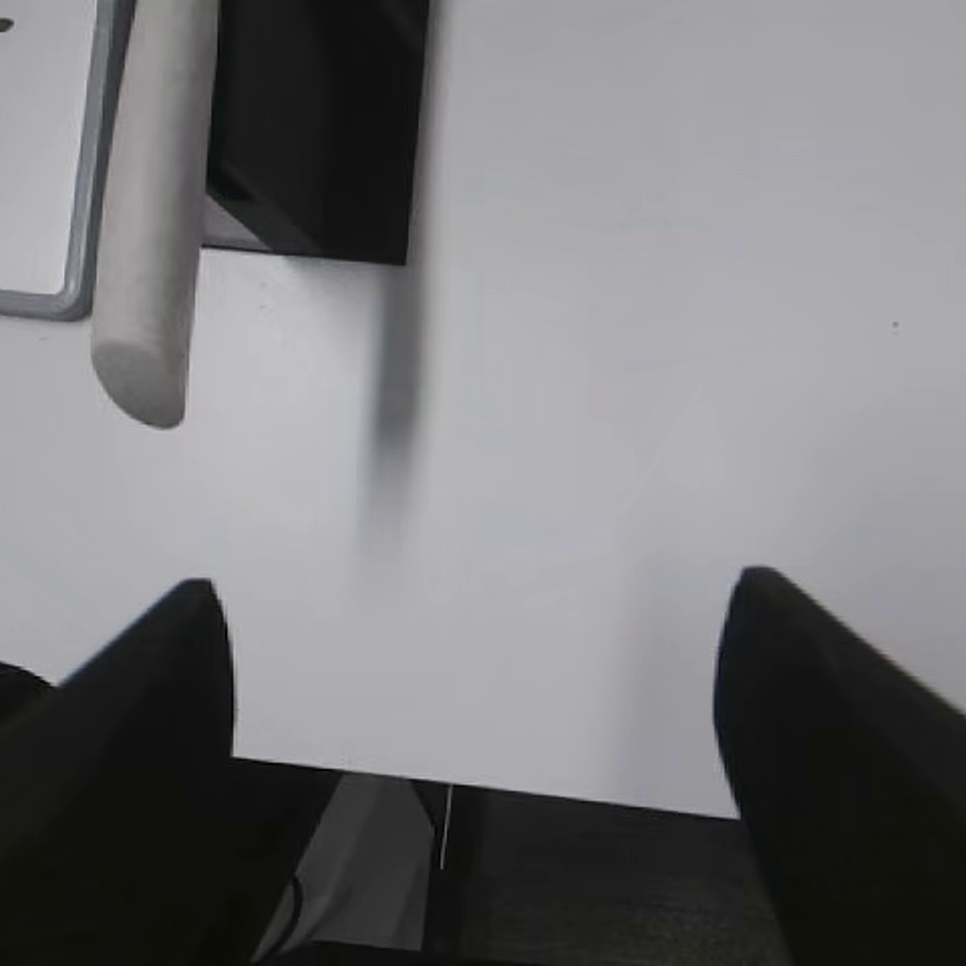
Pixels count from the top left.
The distance separating the knife handle from the fingertips is 14.6 cm.
